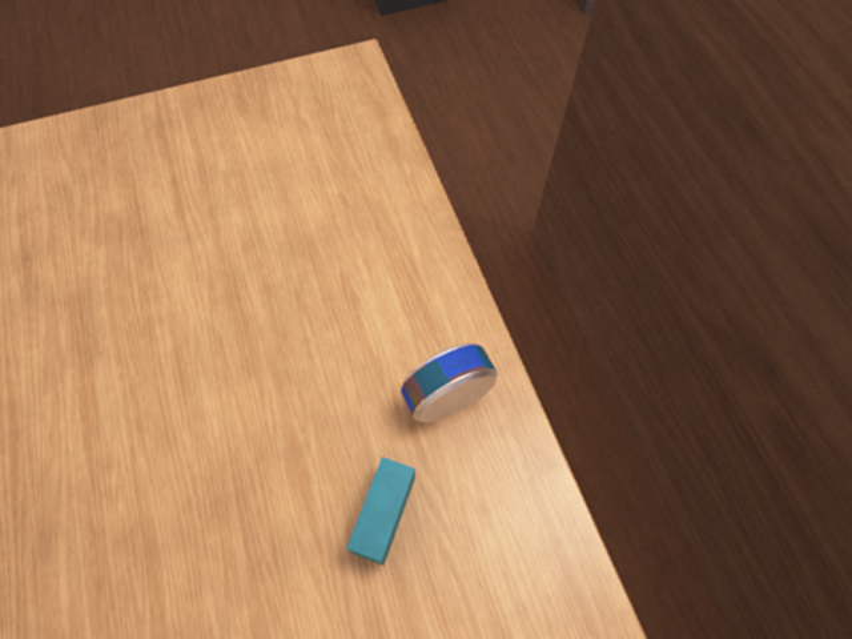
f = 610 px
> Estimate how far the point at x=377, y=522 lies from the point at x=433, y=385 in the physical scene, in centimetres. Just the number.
12.1
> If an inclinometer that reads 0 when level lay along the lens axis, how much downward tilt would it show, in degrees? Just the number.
64
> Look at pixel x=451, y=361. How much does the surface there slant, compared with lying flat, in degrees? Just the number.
3
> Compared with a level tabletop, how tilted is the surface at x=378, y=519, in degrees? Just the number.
0
